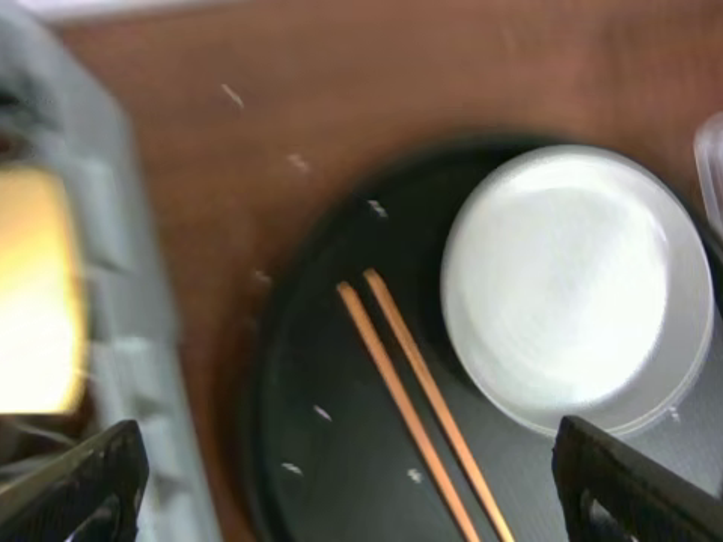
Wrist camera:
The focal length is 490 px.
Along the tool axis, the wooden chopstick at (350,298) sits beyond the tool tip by 21.1 centimeters.
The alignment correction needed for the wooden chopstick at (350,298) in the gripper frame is 0.2 centimeters left and 8.6 centimeters down.
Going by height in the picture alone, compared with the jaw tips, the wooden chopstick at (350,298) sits higher.
